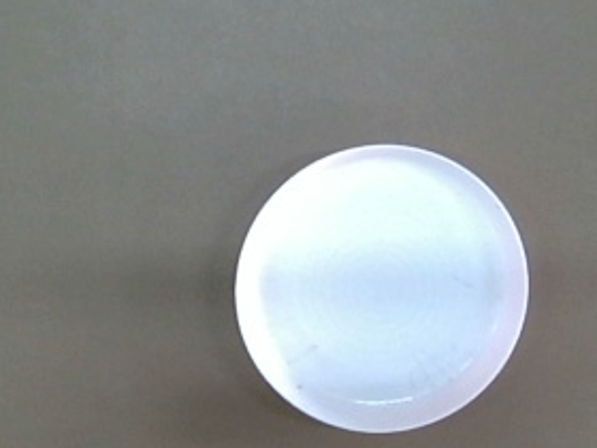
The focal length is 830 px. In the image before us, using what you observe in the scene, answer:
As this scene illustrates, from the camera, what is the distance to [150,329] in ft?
1.76

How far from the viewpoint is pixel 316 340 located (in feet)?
1.77

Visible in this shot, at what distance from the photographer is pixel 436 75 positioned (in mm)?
524

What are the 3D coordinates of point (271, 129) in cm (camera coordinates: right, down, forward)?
(-1.7, -5.8, 52.5)

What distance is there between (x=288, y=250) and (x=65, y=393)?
0.581 feet

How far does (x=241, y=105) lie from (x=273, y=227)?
7.8cm

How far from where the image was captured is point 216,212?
530 millimetres

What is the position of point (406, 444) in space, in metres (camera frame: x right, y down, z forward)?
(0.073, 0.150, 0.550)

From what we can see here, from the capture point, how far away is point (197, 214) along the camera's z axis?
530 mm

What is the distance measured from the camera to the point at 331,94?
1.717 ft

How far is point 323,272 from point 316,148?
0.08 m

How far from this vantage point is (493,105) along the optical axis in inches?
20.73

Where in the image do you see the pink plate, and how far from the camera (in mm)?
[380, 289], 537 mm

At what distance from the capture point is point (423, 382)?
545 millimetres

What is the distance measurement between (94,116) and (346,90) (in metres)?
0.16
